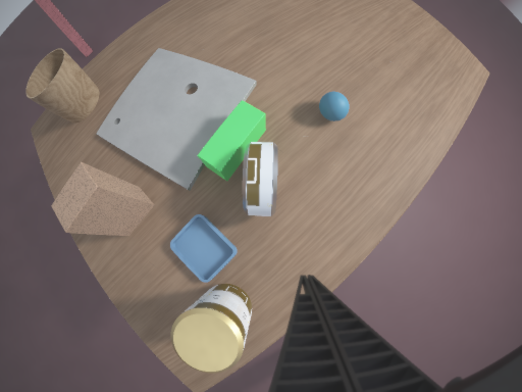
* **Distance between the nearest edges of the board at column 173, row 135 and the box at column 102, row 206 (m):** 0.03m
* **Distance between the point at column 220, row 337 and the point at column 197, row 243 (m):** 0.15m
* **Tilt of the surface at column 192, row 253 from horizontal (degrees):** 1°
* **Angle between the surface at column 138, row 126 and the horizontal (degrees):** 0°
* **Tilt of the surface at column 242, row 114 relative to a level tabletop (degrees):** 0°
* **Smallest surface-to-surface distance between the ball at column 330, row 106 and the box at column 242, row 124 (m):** 0.08m
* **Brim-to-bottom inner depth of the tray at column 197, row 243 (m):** 0.01m
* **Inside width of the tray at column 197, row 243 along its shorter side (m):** 0.06m
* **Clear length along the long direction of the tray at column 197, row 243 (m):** 0.07m
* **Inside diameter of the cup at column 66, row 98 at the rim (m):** 0.09m
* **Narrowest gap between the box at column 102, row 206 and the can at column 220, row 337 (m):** 0.14m
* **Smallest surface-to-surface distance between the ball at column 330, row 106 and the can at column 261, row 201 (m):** 0.09m
